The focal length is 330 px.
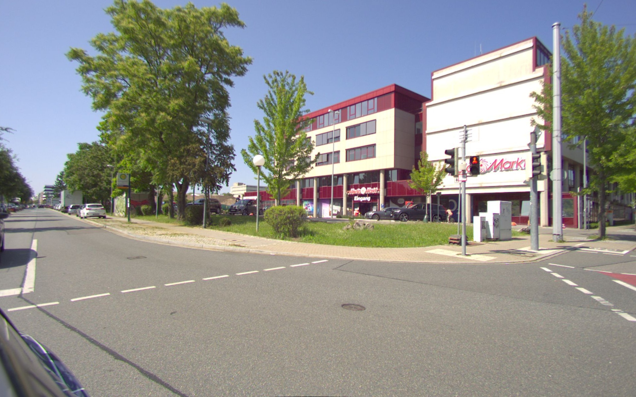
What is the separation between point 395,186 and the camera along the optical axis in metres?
46.8

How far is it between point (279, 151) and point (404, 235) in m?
7.40

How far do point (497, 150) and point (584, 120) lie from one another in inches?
832

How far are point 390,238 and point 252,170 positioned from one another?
8123mm

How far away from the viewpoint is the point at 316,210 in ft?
194

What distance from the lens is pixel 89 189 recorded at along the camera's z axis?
46641 mm

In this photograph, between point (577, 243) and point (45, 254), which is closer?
point (45, 254)

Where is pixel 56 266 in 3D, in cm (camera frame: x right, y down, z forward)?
(-605, 158, 780)

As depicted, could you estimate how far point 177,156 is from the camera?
801 inches

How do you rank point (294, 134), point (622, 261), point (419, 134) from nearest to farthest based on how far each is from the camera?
1. point (622, 261)
2. point (294, 134)
3. point (419, 134)

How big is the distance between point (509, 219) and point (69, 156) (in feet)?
213

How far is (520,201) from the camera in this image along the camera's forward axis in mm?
35127

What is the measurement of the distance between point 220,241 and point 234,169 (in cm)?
860

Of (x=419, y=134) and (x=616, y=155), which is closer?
(x=616, y=155)

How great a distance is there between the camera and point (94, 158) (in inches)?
1834

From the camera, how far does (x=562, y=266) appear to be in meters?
8.10

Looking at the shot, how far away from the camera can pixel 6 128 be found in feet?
60.1

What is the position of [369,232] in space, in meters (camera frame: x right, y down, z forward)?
(2.19, 1.33, 12.72)

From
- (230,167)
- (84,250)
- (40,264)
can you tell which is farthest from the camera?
(230,167)

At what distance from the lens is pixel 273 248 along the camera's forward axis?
33.7 ft

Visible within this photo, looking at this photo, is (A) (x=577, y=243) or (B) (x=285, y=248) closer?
(B) (x=285, y=248)

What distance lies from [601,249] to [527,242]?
2.22 meters

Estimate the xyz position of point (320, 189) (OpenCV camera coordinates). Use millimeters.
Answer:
(1340, -1479, 59212)
